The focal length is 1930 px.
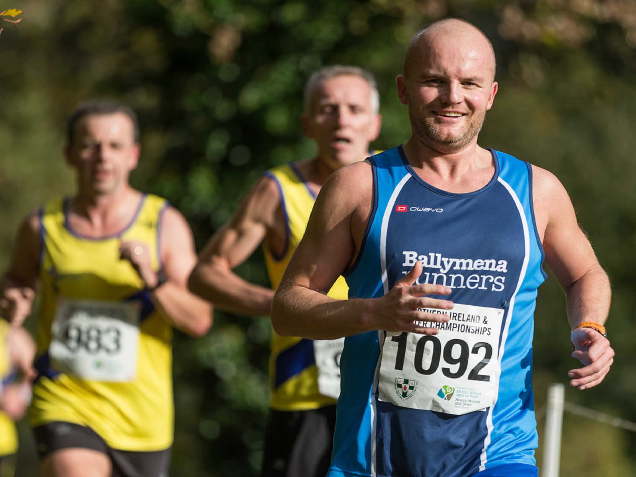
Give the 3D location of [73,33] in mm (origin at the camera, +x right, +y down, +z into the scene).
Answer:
(-3509, -2942, 27797)

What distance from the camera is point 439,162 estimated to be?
609 centimetres

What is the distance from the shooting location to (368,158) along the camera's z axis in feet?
20.1

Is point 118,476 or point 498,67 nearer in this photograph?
point 118,476

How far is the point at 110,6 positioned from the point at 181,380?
516 centimetres

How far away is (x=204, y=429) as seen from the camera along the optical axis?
57.4ft

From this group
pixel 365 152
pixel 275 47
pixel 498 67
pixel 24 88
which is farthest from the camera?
pixel 24 88

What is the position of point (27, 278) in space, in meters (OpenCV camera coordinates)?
(-1.59, 0.22, 10.58)

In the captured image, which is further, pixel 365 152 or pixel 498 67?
pixel 498 67

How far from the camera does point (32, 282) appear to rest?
417 inches

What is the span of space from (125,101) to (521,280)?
507 inches

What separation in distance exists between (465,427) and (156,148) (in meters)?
12.5

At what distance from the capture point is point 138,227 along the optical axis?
10.5 m

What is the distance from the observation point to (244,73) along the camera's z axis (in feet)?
56.3

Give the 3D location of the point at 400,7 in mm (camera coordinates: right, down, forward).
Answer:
(700, -1962, 16437)

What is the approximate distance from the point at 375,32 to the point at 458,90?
1088 centimetres

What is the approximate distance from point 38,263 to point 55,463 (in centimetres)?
150

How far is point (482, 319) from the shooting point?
5746mm

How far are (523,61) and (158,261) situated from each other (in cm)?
858

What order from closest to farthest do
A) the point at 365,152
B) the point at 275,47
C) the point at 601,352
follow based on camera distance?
the point at 601,352, the point at 365,152, the point at 275,47

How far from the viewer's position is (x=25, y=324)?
79.8 ft

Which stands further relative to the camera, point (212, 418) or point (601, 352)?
point (212, 418)

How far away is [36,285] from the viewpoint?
35.0 ft
